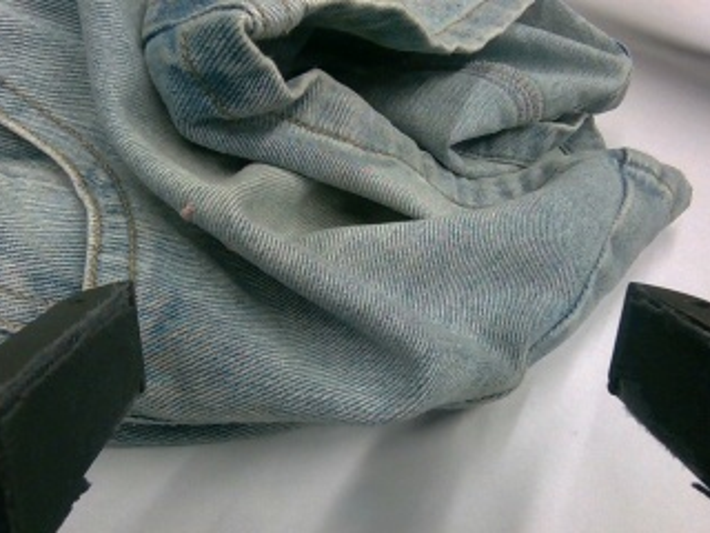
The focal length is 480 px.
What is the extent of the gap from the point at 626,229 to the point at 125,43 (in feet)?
0.514

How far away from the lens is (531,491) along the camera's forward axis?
0.432 feet

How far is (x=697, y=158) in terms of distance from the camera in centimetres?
24.8

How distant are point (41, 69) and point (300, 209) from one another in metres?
0.080

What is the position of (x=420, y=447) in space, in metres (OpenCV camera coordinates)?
(0.018, 0.049, 0.132)

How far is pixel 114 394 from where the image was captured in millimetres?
73

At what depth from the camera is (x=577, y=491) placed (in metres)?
0.135

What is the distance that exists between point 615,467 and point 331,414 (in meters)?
0.089

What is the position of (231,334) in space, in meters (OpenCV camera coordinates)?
(-0.029, 0.016, 0.111)

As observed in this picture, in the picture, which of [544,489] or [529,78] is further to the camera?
[529,78]

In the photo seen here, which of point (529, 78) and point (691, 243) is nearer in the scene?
point (529, 78)

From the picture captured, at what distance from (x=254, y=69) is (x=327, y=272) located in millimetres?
55

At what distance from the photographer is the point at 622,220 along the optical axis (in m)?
0.154

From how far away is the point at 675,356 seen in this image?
0.080 metres

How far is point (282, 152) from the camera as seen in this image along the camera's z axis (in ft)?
0.432

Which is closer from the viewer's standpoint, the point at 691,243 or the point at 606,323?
the point at 606,323

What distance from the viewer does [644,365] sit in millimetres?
86
